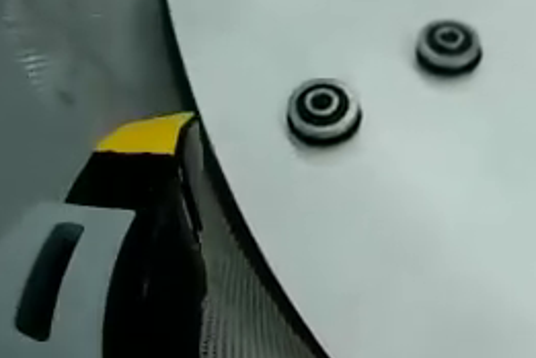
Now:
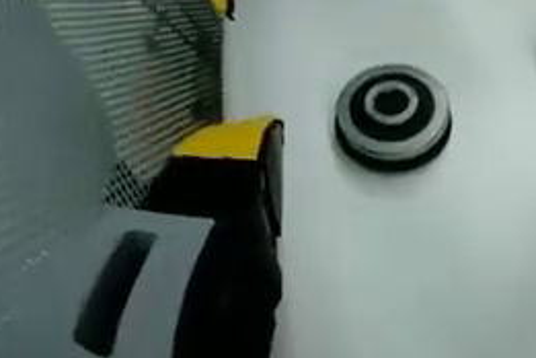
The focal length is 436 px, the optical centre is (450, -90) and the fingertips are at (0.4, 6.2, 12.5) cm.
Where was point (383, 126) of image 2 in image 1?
[319, 117]
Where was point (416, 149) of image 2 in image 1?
[341, 129]
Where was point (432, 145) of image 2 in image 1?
[351, 125]
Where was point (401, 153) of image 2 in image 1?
[332, 132]
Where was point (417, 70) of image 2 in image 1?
[332, 80]
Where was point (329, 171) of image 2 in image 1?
[284, 151]
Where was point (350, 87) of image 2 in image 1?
[294, 95]
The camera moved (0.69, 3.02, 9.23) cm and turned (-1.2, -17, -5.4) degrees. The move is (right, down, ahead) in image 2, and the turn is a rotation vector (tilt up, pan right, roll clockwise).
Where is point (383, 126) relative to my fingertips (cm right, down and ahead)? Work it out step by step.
In image 1: (319, 117)
Lens distortion: too large to triangulate
Depth ≈ 13.7 cm
Right of the camera ≈ -2.4 cm
Down from the camera ≈ 7.5 cm
From the fingertips = (right, down, depth) − fingertips = (-2.4, 7.5, 13.7) − (0.4, 6.2, 12.5) = (-2.8, 1.3, 1.2) cm
Between the fingers? maybe
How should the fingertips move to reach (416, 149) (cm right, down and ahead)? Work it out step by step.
In image 1: (341, 129)
Lens distortion: too large to triangulate
Depth ≈ 13.3 cm
Right of the camera ≈ -1.2 cm
Down from the camera ≈ 8.2 cm
From the fingertips = (right, down, depth) − fingertips = (-1.2, 8.2, 13.3) − (0.4, 6.2, 12.5) = (-1.6, 2.0, 0.8) cm
Between the fingers? no
